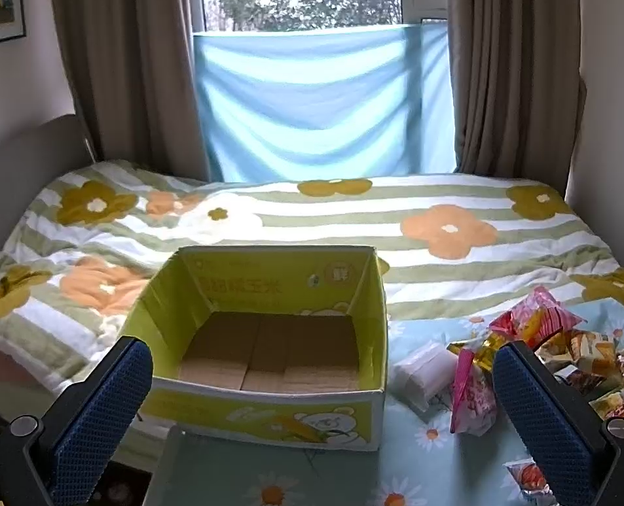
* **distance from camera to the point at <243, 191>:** 1.399 metres
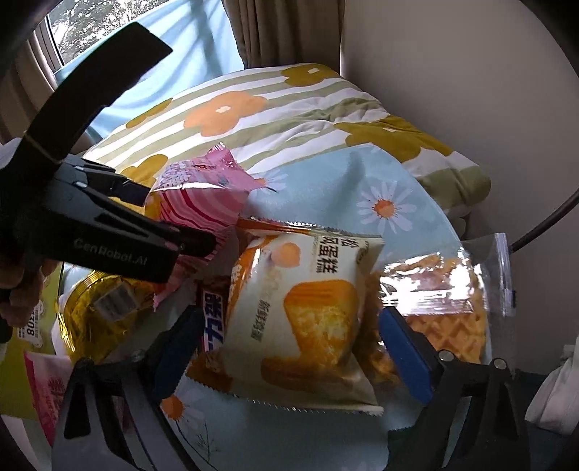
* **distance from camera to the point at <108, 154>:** 0.599 metres
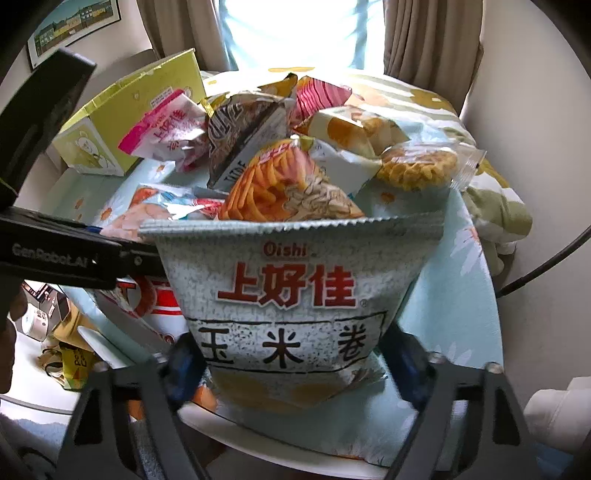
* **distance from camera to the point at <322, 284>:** 0.068 metres
